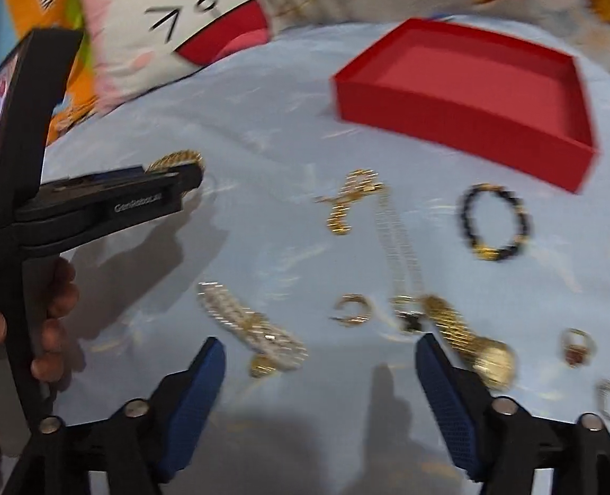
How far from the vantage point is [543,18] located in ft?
1.016

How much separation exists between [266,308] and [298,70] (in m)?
0.379

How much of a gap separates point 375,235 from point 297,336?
81mm

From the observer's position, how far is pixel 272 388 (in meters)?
0.148

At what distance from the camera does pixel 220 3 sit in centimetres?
44.2

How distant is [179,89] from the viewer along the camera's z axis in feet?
1.507

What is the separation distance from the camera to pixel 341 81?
27.0 cm

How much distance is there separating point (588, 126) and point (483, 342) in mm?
242

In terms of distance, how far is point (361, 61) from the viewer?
0.303 meters

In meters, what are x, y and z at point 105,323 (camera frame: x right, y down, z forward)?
(-0.133, 0.049, 0.184)

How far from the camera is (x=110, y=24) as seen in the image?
39.4cm

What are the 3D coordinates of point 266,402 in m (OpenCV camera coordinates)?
(-0.019, 0.074, 0.143)

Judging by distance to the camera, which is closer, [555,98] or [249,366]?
[249,366]

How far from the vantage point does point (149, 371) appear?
0.524 ft

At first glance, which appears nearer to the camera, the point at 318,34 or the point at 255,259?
the point at 255,259

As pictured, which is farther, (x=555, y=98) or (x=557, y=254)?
(x=555, y=98)

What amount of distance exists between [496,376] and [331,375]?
3.14 inches
